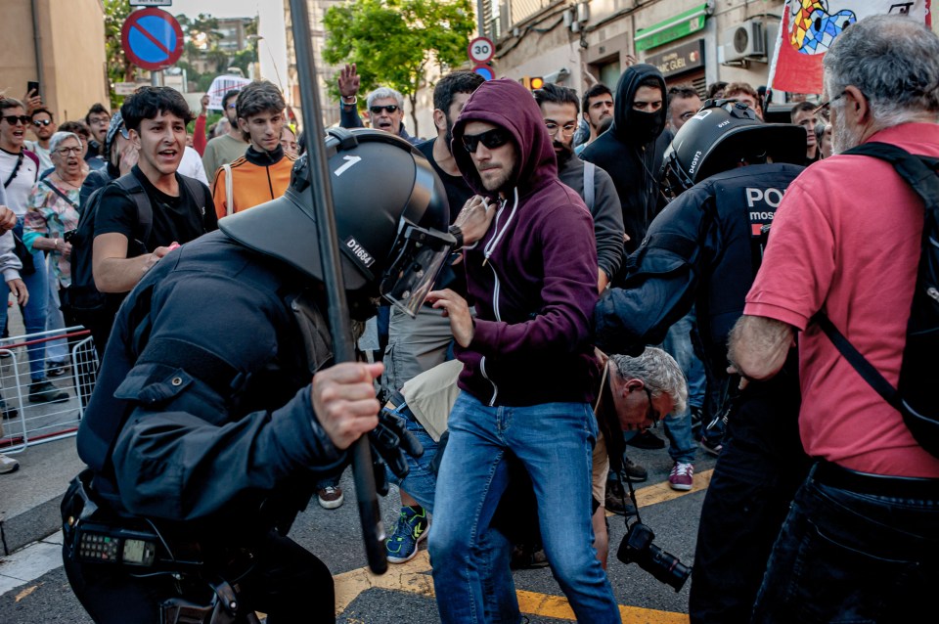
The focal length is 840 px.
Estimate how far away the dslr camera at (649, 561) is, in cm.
278.1
